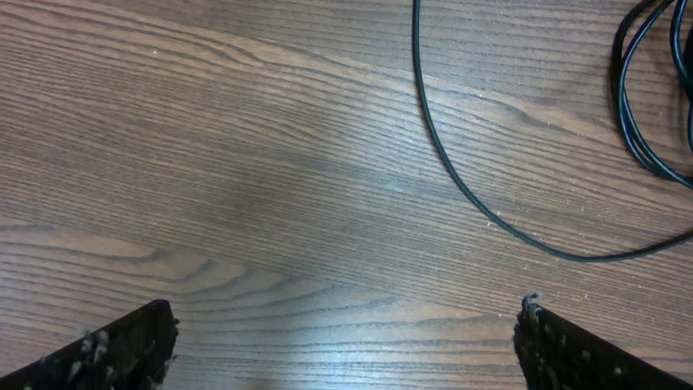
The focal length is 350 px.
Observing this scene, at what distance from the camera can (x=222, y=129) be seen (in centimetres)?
25.2

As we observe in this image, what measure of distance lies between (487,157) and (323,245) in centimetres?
13.8

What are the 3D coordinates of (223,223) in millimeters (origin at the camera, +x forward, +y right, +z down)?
(260, -92, 20)

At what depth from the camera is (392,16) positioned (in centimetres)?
24.7

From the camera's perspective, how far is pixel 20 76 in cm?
24.5

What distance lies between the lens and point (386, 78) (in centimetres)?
25.1

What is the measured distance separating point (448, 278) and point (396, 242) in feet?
0.164

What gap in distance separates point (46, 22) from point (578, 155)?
392 millimetres

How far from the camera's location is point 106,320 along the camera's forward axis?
267 millimetres

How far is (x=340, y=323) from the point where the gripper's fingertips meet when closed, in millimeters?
188

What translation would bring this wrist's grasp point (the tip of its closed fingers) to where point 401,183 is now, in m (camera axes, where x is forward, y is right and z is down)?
(0.165, 0.040, -0.043)

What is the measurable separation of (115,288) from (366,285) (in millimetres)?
191

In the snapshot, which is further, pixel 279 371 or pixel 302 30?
pixel 279 371

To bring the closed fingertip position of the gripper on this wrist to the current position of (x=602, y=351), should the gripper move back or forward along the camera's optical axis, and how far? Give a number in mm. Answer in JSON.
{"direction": "back", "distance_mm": 28}

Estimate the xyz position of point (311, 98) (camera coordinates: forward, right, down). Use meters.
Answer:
(0.252, -0.026, -0.070)

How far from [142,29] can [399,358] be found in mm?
307

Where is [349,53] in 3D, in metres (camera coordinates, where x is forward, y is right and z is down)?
(0.249, 0.001, -0.101)

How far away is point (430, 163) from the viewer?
0.849 feet

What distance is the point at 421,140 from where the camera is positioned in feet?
0.843

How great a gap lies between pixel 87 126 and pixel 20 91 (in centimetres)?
5.0

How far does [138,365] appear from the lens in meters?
0.081

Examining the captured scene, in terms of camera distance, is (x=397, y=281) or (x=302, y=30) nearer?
(x=302, y=30)

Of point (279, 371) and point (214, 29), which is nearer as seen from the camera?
point (214, 29)

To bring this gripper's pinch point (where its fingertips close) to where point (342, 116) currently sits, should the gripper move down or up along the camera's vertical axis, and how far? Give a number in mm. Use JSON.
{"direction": "up", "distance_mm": 91}

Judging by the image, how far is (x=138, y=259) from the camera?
26.2cm
